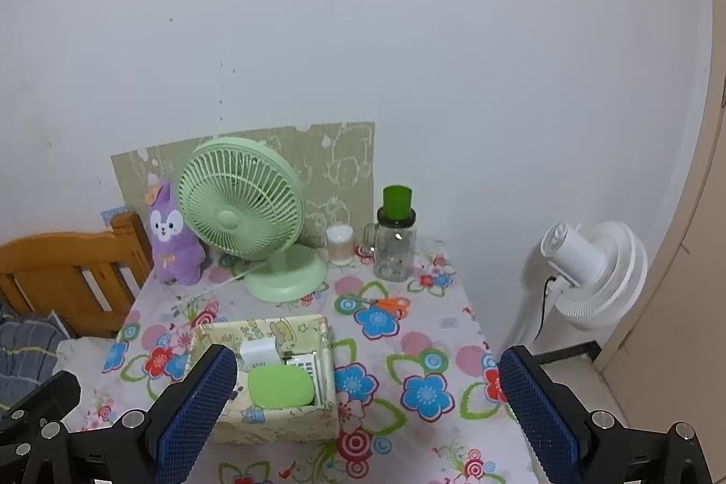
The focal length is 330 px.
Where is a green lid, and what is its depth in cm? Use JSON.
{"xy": [397, 195], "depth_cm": 57.8}
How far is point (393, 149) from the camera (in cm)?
66.5
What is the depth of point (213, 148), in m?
0.417
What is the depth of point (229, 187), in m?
0.435
